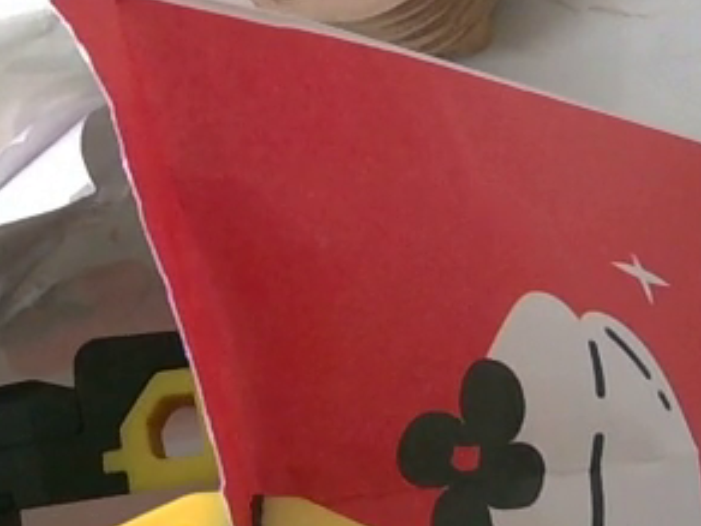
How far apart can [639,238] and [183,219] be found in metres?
0.093

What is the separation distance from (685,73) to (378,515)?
0.328 metres

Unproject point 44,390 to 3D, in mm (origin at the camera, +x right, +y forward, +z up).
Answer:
(-49, 148, -20)

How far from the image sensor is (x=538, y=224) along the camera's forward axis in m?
0.145

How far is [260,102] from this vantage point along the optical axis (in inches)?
4.44

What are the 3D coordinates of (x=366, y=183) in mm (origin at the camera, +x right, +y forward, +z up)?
(2, 121, 10)

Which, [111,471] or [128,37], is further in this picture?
[111,471]

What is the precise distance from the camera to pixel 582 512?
12.8 centimetres

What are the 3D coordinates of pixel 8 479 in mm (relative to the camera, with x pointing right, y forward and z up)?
(-53, 143, -34)

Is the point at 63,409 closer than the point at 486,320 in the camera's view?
No

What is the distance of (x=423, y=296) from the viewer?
121 millimetres

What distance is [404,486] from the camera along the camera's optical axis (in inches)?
4.28

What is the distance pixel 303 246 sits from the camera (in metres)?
0.109

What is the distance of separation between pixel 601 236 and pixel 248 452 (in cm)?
8.3

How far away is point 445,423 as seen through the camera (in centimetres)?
11.6

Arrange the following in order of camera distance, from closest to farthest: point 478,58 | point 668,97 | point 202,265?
1. point 202,265
2. point 668,97
3. point 478,58

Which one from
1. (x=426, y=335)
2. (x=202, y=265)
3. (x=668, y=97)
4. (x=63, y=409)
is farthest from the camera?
(x=668, y=97)

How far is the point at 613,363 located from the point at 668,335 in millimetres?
19

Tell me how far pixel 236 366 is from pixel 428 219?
0.134 feet

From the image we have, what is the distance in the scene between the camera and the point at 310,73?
12.1cm

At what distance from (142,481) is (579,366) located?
2.72 inches

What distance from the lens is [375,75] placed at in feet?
0.432

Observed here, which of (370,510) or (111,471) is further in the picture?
(111,471)
